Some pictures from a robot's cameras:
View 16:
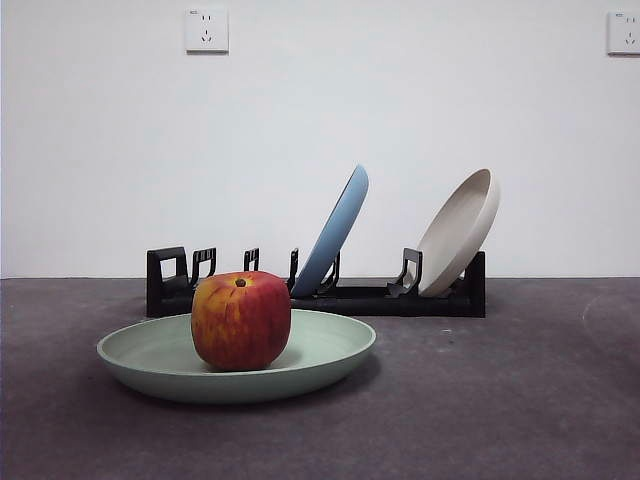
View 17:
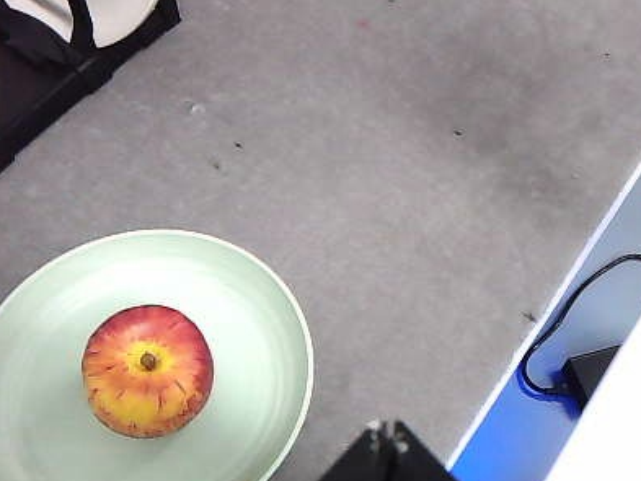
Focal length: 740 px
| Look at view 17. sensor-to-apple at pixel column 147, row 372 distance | 16.7 inches |
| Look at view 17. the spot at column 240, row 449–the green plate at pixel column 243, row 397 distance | 1.3 inches |
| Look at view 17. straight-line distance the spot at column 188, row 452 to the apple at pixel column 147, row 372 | 2.2 inches |
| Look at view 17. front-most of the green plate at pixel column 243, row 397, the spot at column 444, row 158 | The green plate at pixel column 243, row 397 |
